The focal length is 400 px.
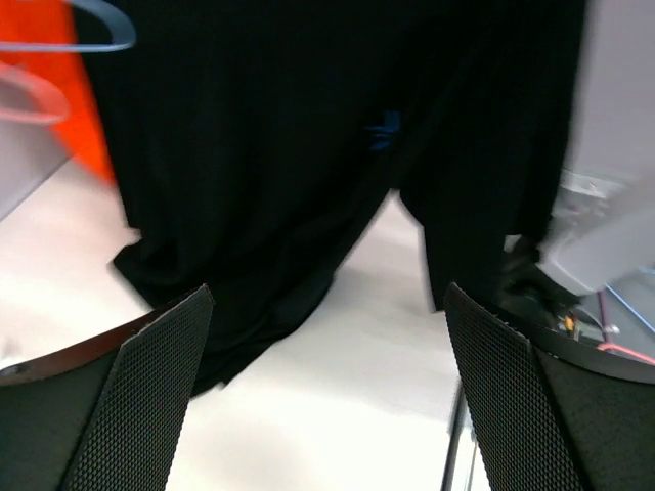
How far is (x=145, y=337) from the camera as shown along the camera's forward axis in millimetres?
100

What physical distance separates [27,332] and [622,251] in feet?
2.139

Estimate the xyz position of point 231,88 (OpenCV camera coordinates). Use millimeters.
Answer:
(-84, -136, 336)

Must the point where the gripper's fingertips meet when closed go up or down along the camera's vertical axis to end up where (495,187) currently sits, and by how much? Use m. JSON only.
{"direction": "up", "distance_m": 0.062}

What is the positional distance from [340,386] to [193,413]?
16.5cm

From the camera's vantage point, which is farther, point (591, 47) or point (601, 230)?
point (591, 47)

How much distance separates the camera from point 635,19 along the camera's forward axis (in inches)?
18.16

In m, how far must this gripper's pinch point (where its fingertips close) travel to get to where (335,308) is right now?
0.368

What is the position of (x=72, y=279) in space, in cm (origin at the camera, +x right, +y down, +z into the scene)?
(-35.8, 4.3, 54.8)

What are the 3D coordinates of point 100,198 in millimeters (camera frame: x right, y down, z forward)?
(-370, -80, 638)

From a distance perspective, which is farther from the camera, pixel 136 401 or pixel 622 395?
pixel 136 401

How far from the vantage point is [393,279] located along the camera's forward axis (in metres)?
0.535

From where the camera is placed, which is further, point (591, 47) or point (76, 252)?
point (76, 252)

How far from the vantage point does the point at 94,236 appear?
59.2 cm

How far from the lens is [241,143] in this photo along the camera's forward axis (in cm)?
37.7

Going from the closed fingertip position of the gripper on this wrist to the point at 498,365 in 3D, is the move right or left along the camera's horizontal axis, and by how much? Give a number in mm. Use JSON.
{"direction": "right", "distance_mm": 47}

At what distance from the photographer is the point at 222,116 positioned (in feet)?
1.180

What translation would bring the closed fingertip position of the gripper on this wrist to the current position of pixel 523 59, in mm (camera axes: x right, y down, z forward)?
(118, -131, 89)

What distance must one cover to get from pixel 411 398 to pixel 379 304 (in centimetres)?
12.2

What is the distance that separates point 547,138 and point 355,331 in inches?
12.00

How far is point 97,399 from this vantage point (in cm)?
8.0

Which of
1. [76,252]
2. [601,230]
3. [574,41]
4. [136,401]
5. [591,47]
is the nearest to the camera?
[136,401]

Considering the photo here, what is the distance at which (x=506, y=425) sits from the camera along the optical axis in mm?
102

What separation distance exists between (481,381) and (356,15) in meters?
0.250

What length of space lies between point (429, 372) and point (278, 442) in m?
0.184

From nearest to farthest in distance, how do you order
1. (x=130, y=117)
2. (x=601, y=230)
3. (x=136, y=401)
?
1. (x=136, y=401)
2. (x=601, y=230)
3. (x=130, y=117)

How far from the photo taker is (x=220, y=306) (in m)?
0.473
